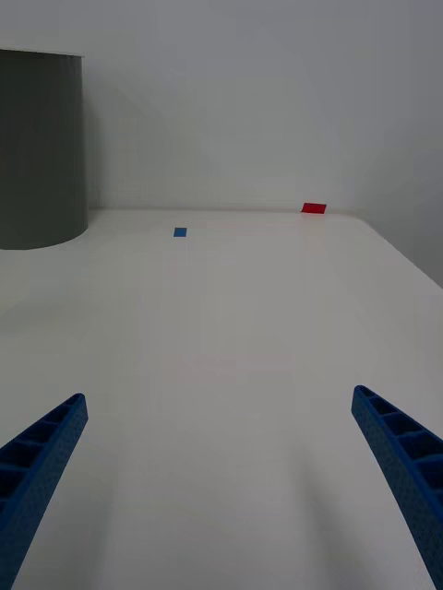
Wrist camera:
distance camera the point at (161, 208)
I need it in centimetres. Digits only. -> 65.8
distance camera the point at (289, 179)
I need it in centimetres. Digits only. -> 64.7
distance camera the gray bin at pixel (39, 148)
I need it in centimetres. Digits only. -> 43.2
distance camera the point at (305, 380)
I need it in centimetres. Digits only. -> 30.4
